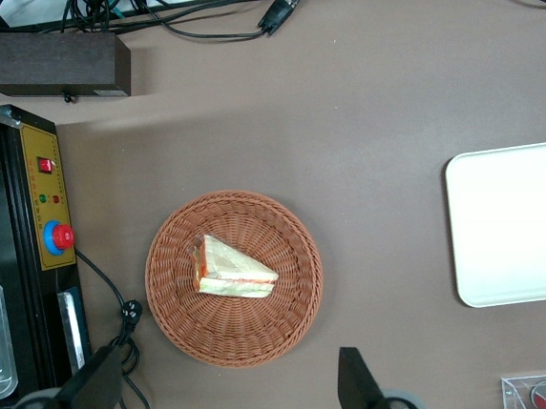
1. The sandwich located at (232, 270) is how far from the camera?
approximately 55.4 centimeters
2. Would you mind estimating how wide the round wicker basket located at (172, 316) is?
approximately 29.0 centimeters
3. Q: distance between the round wicker basket located at (172, 316) and the sandwich located at (232, 270)?
approximately 16.0 centimeters
4. Say the depth of the round wicker basket located at (172, 316).
approximately 63.3 centimeters
